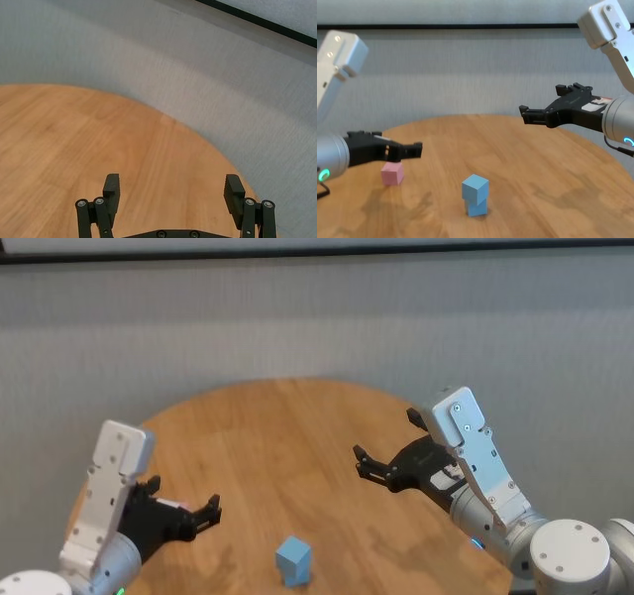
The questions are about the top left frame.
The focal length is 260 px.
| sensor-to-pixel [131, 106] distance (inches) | 21.8 |
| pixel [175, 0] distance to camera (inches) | 18.3 |
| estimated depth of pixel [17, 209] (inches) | 11.8 |
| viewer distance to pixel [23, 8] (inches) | 24.9 |
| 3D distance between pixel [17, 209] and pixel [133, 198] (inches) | 5.7 |
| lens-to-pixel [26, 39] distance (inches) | 26.4 |
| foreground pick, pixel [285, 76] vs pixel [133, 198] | pixel [133, 198] |
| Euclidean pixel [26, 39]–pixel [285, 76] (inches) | 24.7 |
